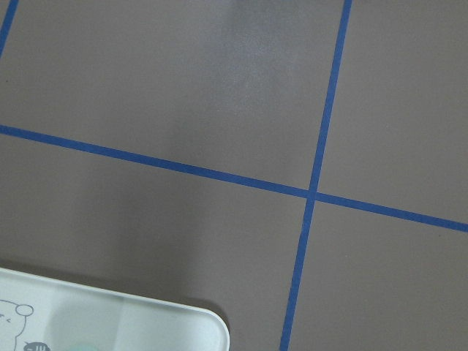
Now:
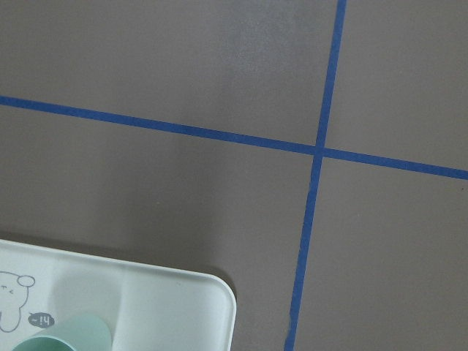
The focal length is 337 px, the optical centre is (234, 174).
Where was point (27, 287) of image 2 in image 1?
[25, 316]
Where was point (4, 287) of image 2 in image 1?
[2, 315]
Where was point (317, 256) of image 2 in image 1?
[307, 294]
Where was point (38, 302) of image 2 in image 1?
[35, 331]
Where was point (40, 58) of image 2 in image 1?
[52, 95]
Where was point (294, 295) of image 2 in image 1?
[284, 331]
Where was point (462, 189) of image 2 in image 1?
[440, 236]
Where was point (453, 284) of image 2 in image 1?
[431, 324]
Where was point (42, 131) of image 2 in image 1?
[49, 164]
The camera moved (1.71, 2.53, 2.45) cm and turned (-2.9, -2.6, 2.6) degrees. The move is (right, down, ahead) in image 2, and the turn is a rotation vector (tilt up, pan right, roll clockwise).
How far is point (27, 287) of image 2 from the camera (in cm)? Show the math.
Same point in image 1: (25, 316)
Lens distortion: small
Without the rotation = (25, 316) rotated by (2.9, 2.6, -2.6) degrees = (55, 301)
Shift in x = 55 - 27 = 28 px
Pixels from centre = 55 - 234 = -179 px
Depth = (focal length · move right - pixels from centre · move ahead) / shift = (337 · 1.71 - (-179) · 2.45) / 28 = (576.27 - (-438.55)) / 28 = 1014.82 / 28 = 36.2 cm
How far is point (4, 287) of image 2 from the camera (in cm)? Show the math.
Same point in image 1: (2, 315)
Lens distortion: small
Without the rotation = (2, 315) rotated by (2.9, 2.6, -2.6) degrees = (34, 301)
Shift in x = 34 - 4 = 30 px
Pixels from centre = 34 - 234 = -200 px
Depth = (focal length · move right - pixels from centre · move ahead) / shift = (337 · 1.71 - (-200) · 2.45) / 30 = (576.27 - (-490)) / 30 = 1066.27 / 30 = 35.5 cm
